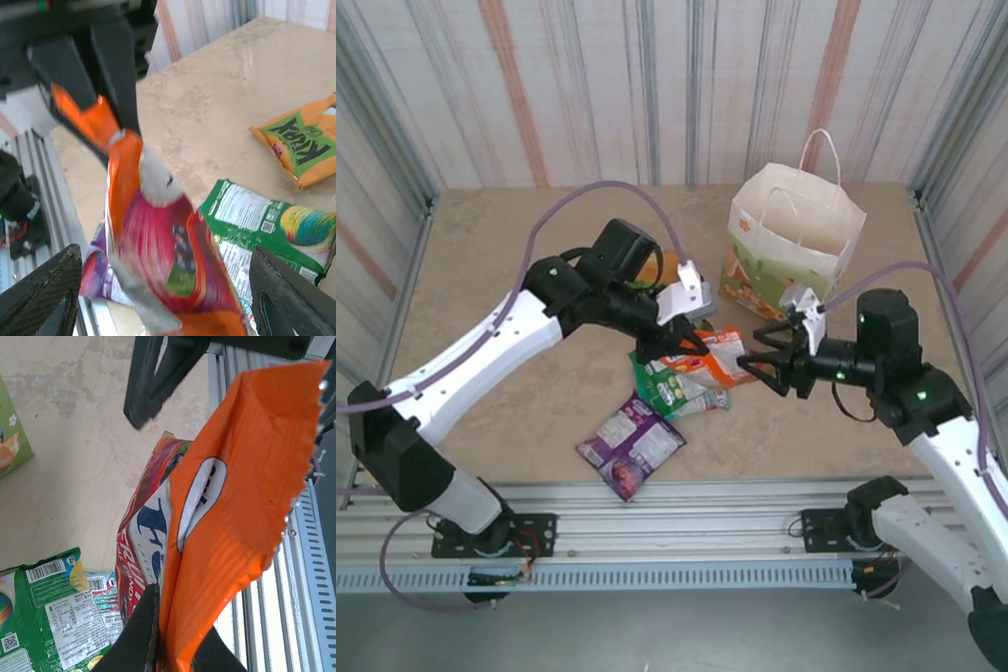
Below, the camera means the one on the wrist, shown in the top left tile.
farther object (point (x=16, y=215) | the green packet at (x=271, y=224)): Point (x=16, y=215)
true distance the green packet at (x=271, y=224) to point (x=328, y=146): 17.0cm
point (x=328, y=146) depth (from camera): 39.3cm
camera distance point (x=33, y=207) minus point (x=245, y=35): -25.2cm
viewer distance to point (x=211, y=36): 85.8cm
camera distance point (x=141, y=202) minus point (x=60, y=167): -50.0cm
